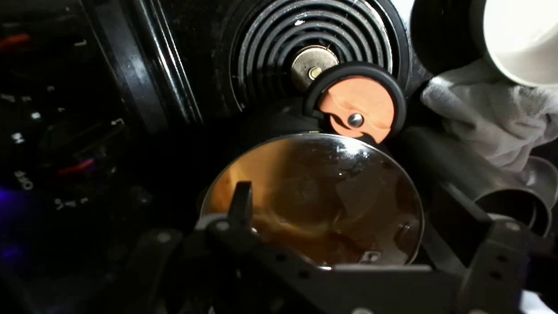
(1) Of the two, pixel [502, 57] and pixel [354, 79], which is closest to the camera?
Solution: Pixel [354, 79]
(2) Could you estimate how far pixel [503, 76] is from the camera, in centimetres?
Solution: About 36.6 centimetres
(3) what depth is pixel [168, 125] at
Answer in centimetres.
Solution: About 44.0 centimetres
